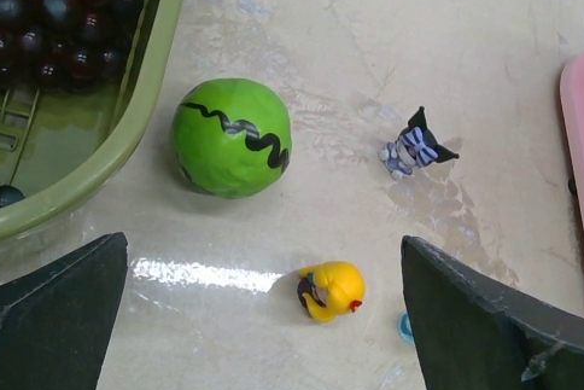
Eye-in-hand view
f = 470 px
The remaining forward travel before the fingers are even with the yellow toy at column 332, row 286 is 6.3 cm.
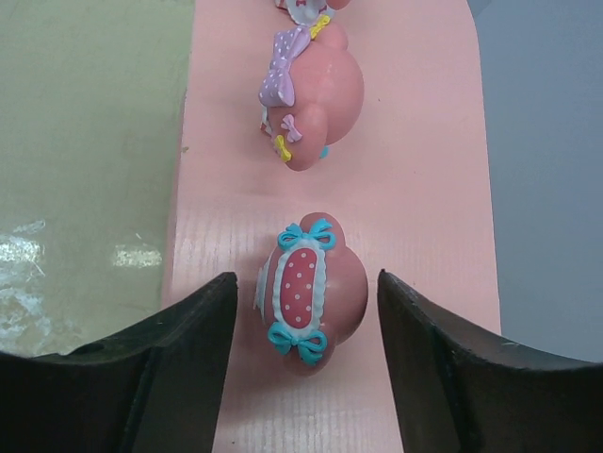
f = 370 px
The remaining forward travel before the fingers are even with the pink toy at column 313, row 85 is 4.1 cm.
